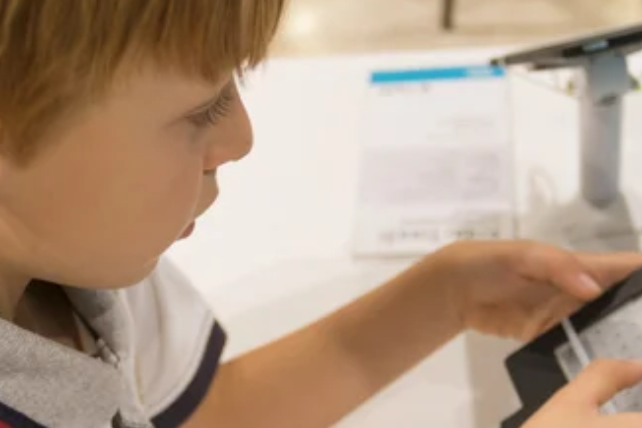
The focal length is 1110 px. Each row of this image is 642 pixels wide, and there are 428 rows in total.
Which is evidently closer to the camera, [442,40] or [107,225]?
[107,225]

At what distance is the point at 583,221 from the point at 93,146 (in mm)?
513

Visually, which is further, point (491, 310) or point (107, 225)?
point (491, 310)

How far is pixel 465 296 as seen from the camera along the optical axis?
79 cm

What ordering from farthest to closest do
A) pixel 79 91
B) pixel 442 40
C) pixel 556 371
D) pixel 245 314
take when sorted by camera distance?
pixel 442 40 → pixel 245 314 → pixel 556 371 → pixel 79 91

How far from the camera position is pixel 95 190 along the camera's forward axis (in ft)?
1.68

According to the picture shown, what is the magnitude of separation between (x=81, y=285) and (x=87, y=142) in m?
0.11

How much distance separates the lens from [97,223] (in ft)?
1.73

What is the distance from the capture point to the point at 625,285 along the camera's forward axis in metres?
0.72

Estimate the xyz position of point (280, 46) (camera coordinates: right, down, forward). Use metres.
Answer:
(-0.07, -0.31, 2.09)

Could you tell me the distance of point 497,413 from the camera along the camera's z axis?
77 cm

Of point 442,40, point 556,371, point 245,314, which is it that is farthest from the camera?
point 442,40

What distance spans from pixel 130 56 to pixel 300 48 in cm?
163

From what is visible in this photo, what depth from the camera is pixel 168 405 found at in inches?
29.8

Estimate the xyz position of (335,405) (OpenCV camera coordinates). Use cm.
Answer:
(1, 13, 78)

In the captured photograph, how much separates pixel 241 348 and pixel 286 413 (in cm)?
10

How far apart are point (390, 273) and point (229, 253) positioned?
0.46 ft

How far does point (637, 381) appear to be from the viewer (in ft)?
2.07

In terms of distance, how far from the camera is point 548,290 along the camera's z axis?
779 millimetres

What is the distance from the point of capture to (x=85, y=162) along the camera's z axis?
500 mm

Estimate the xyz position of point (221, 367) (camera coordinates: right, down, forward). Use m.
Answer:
(-0.07, 0.11, 0.82)

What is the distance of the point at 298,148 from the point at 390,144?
3.4 inches
